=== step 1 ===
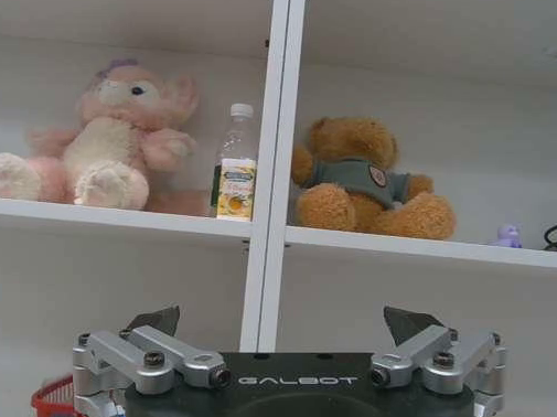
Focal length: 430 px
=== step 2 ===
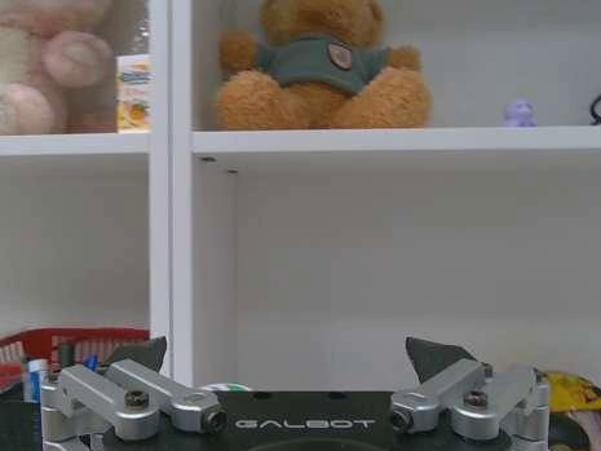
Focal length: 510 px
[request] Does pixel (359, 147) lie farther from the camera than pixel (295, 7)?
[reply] No
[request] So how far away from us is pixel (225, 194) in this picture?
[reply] 23.9 inches
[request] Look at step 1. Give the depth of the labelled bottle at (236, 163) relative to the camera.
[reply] 20.7 inches
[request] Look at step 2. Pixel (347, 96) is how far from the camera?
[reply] 21.5 inches
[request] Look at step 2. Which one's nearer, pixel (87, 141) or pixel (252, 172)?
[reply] Pixel (87, 141)
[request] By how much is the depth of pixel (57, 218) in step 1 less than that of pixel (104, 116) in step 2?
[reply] 6.2 inches
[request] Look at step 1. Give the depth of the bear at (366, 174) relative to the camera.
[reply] 24.5 inches
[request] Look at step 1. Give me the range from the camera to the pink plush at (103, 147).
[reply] 23.3 inches
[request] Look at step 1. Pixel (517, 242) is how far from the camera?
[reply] 23.0 inches
